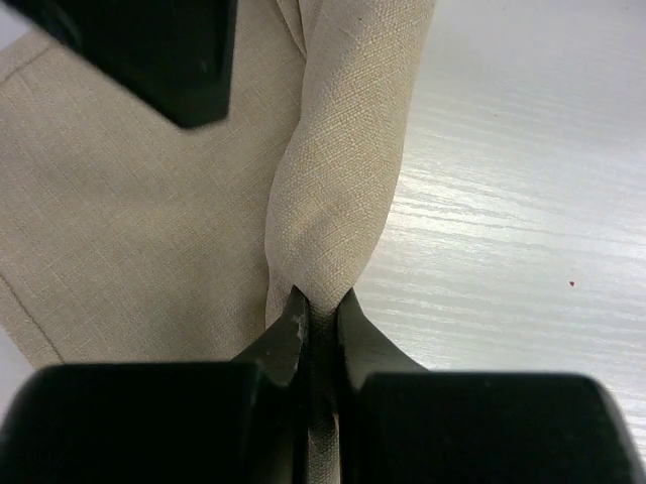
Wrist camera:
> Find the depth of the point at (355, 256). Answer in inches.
5.0
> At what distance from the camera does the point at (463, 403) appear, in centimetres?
3.3
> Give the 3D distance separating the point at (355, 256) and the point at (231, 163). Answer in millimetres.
67
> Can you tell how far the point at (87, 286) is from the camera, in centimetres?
15.3
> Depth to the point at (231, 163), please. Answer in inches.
6.2
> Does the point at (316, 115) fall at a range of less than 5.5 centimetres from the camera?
No.
